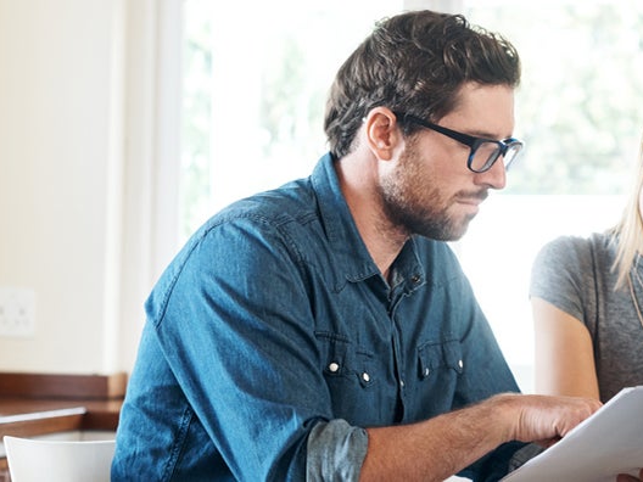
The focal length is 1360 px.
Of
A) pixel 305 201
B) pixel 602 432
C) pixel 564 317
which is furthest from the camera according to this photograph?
pixel 564 317

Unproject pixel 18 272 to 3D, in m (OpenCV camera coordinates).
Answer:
(-0.67, 0.07, 3.06)

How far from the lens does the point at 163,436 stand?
59.1 inches

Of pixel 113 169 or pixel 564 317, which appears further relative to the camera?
pixel 113 169

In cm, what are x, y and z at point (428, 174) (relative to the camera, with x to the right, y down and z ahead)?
(13, -8, 160)

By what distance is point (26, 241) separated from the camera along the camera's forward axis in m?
3.06

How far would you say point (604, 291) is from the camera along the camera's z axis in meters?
2.01

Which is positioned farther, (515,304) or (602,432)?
(515,304)

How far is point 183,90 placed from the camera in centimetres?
312

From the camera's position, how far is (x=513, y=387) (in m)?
1.89

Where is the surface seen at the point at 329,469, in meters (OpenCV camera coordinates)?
(0.01, 0.23, 1.36)

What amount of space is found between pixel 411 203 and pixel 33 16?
1.71 meters

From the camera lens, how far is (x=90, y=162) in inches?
119

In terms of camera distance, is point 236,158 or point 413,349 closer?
point 413,349

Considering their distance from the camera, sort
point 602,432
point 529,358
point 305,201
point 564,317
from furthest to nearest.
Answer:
point 529,358 → point 564,317 → point 305,201 → point 602,432

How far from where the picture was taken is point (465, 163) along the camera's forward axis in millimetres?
1605

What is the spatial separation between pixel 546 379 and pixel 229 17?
4.96 feet

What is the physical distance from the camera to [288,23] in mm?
3111

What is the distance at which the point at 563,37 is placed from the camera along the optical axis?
296cm

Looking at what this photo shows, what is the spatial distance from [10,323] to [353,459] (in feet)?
6.07

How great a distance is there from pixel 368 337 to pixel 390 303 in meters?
0.08

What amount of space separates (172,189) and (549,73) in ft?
2.92

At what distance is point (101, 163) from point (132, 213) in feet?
0.47
